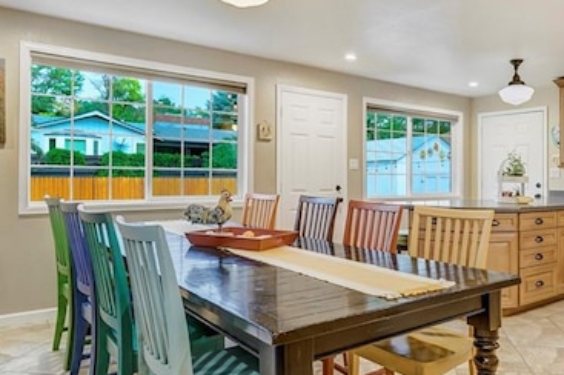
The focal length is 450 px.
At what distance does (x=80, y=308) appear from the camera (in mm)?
2515

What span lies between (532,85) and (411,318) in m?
5.36

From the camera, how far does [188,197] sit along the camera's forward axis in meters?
4.43

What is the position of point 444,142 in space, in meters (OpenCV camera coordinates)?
(2.45, -0.68, 6.50)

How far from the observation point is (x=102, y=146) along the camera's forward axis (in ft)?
13.4

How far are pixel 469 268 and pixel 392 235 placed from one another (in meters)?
0.54

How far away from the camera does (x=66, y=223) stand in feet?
8.09

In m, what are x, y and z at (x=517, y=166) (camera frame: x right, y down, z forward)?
(2.39, -0.21, 4.31)

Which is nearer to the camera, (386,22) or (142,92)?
(386,22)

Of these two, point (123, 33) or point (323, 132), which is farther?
point (323, 132)

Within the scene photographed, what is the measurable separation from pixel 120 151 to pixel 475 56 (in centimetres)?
352

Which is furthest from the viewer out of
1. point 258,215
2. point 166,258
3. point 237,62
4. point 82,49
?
point 237,62

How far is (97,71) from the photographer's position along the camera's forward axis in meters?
4.03

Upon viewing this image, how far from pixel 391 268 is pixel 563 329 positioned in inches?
91.7

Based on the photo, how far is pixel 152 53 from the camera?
165 inches

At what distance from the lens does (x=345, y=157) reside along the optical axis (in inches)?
210

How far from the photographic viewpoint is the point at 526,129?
5827 mm

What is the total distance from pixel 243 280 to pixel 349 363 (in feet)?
2.24

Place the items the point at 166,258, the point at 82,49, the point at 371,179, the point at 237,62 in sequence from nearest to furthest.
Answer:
the point at 166,258
the point at 82,49
the point at 237,62
the point at 371,179

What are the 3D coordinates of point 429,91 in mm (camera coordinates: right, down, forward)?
(2088, -1352, 6126)

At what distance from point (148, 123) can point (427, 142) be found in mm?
3925

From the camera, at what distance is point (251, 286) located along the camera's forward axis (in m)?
1.57

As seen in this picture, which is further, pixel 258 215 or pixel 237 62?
pixel 237 62
